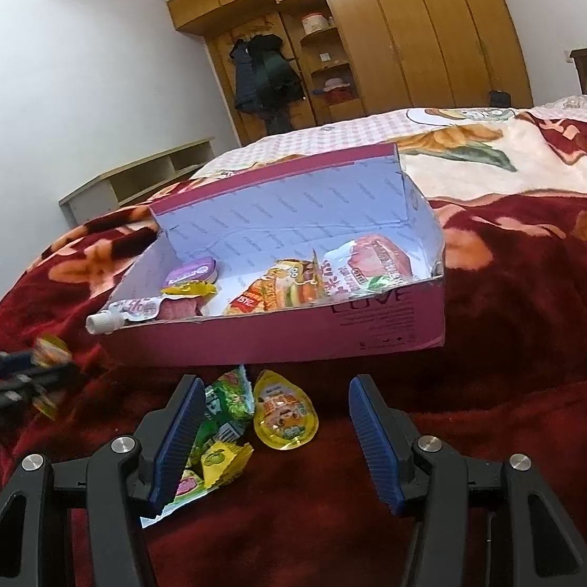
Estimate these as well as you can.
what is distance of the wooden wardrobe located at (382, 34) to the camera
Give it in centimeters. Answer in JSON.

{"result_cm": 190.6}

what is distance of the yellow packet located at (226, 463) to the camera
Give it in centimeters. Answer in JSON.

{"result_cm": 15.4}

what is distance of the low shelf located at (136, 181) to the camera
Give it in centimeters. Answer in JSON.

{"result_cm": 154.7}

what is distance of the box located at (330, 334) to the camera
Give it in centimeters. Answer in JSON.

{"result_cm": 18.5}

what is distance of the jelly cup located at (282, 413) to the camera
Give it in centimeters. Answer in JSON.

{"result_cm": 17.9}

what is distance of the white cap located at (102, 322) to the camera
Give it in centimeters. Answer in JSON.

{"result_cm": 21.3}

